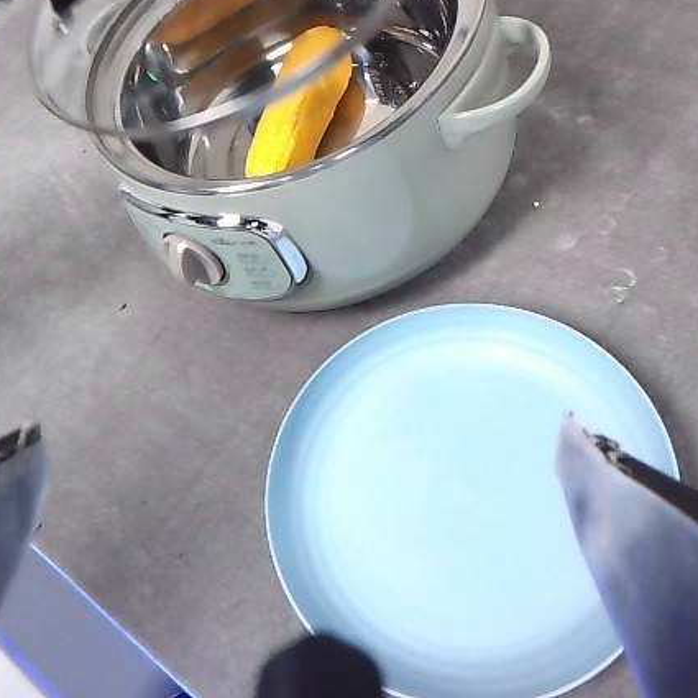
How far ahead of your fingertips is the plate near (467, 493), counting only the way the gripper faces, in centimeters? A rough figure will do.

20

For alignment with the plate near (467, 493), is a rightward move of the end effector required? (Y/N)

Y.

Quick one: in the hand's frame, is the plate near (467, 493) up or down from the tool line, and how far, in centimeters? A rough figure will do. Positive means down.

16

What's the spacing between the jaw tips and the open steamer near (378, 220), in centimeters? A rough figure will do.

26

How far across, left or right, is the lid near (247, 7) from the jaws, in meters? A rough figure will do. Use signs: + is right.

-0.04

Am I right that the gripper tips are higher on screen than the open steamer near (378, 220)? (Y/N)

N.

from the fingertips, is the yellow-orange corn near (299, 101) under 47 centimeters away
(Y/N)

Y.

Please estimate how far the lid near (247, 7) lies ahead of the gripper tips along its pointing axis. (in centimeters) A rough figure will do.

42

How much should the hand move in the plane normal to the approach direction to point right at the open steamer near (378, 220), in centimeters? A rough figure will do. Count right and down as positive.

(4, 3)

